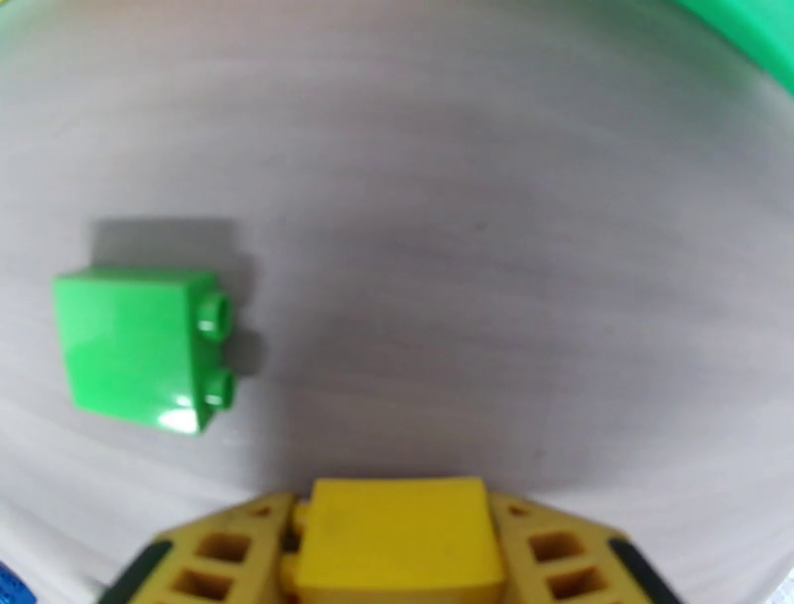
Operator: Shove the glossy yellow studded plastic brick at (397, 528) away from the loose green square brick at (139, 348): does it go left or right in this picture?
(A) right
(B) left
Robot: (A)
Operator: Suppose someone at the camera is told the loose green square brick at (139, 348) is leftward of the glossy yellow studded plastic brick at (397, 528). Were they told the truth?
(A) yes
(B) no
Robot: (A)
